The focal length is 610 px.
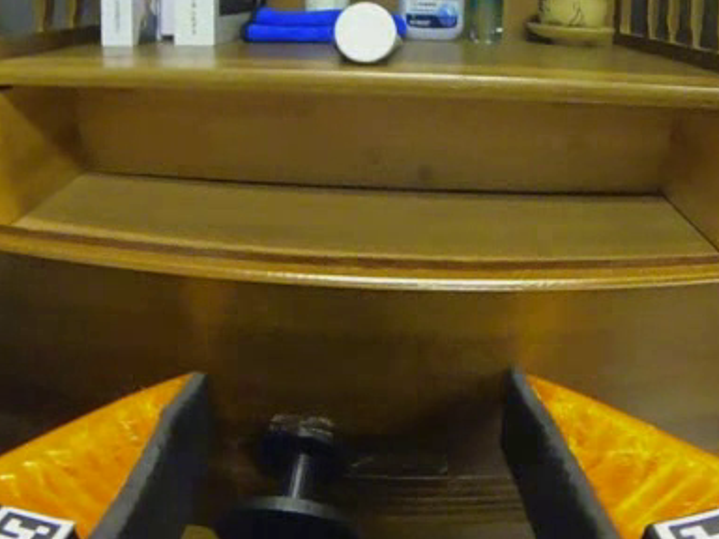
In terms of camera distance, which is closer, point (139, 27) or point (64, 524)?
point (64, 524)

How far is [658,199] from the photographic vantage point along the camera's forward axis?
1.467 feet

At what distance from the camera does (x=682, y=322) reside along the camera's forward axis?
0.142 metres

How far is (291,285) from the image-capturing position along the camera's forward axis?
13.9 cm

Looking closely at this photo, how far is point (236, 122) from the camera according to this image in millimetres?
442

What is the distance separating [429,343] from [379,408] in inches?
1.06

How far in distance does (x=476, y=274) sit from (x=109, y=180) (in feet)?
1.330

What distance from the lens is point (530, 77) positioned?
12.39 inches

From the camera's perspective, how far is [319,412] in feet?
0.521

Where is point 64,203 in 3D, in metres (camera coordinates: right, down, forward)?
(-0.219, -0.047, 0.418)

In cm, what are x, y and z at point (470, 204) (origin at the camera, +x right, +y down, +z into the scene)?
(8.1, -5.3, 44.1)

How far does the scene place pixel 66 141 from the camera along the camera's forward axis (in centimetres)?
43.9

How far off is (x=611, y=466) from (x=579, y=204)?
367 millimetres

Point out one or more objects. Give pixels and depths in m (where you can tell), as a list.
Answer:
- white round cap [369, 34]: 0.324 m
- small lidded pot [573, 4]: 0.495 m
- dark round knob [293, 495]
- wooden drawer [358, 326]: 0.144 m

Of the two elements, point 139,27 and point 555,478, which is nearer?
point 555,478

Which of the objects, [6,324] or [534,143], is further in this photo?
[534,143]

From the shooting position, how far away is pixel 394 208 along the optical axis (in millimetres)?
430

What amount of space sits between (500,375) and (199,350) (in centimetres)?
7.5
